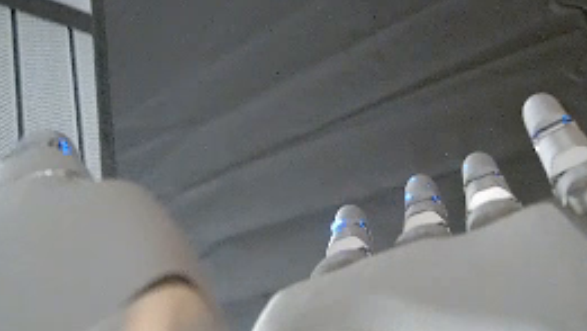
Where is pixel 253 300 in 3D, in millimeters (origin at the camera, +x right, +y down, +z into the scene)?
(-51, 163, 691)

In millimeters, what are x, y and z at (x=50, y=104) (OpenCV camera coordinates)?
(-728, -176, 1566)

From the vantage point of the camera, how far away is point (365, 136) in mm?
630

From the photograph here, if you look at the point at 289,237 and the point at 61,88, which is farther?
the point at 61,88

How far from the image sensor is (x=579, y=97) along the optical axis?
515 millimetres

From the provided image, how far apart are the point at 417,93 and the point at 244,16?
304mm

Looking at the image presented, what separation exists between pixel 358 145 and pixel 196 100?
0.944ft

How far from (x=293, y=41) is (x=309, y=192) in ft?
0.656

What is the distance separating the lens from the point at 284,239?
67.4cm

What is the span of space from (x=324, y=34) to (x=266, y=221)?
0.248 meters

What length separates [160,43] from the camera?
0.845m

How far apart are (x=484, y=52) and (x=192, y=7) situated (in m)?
0.480

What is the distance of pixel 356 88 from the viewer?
645mm

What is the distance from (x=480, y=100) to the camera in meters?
0.564

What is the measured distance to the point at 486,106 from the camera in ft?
1.836

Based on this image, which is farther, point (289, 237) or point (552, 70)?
point (289, 237)

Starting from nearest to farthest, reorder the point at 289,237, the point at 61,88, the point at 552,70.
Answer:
the point at 552,70
the point at 289,237
the point at 61,88

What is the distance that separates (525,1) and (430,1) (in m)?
0.113

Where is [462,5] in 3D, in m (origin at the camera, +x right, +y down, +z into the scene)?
(0.208, -0.181, 0.587)

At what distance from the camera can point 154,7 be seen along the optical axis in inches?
34.25

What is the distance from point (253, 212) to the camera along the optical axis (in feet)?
2.314

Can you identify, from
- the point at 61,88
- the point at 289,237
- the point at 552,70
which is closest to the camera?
the point at 552,70
